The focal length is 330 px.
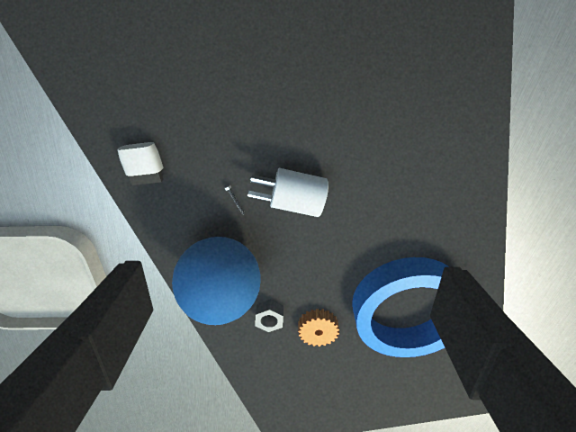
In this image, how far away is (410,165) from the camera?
241 mm

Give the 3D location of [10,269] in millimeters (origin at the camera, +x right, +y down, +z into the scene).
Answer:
(-248, 48, 292)

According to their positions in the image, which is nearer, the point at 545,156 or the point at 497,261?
the point at 545,156

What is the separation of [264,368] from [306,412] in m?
0.098

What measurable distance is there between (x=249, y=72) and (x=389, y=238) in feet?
0.553

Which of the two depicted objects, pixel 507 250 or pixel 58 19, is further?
pixel 507 250

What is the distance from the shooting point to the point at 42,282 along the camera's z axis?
0.299m

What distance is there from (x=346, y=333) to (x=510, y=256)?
16.5 centimetres

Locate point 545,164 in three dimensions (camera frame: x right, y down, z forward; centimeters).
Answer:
(19.0, -3.8, 24.1)

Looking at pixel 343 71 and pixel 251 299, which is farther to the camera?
pixel 251 299

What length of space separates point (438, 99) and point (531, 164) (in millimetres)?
91

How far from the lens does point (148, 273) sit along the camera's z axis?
0.973ft

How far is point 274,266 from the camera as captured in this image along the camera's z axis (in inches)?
11.42

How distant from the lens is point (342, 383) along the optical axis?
374 mm

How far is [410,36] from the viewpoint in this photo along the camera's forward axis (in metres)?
0.200

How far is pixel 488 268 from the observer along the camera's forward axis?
0.289 meters

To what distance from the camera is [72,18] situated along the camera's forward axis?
0.646 ft
